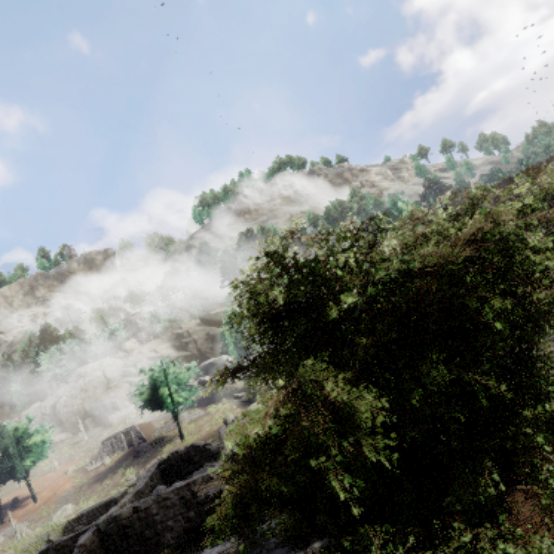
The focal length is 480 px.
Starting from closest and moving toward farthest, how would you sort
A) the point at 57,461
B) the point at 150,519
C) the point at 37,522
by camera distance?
1. the point at 150,519
2. the point at 37,522
3. the point at 57,461

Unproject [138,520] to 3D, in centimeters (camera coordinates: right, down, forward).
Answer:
(-628, 1092, 2160)

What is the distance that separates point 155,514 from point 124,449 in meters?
39.6

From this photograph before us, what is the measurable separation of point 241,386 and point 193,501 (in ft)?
141

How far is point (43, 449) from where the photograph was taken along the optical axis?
5646 centimetres

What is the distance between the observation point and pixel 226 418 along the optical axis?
48.9 metres

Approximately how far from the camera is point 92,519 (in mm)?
30185

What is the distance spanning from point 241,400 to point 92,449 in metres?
27.5

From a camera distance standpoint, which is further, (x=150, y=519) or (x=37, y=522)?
(x=37, y=522)

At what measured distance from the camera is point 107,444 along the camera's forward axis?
58.1m

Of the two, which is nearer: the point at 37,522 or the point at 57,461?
the point at 37,522

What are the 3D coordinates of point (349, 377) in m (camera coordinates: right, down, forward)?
(0.98, 1.38, 6.61)

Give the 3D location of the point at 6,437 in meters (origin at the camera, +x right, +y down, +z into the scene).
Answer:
(-29.93, 17.62, 52.16)

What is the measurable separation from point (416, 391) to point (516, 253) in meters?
2.63

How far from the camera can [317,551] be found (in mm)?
6958

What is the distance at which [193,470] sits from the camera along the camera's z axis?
31413 millimetres

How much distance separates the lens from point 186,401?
5188 centimetres

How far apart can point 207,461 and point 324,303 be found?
2676 cm

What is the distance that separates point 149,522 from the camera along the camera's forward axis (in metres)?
21.6

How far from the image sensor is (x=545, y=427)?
789cm

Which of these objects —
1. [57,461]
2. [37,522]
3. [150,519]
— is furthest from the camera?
[57,461]

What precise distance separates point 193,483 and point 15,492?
57.4 m
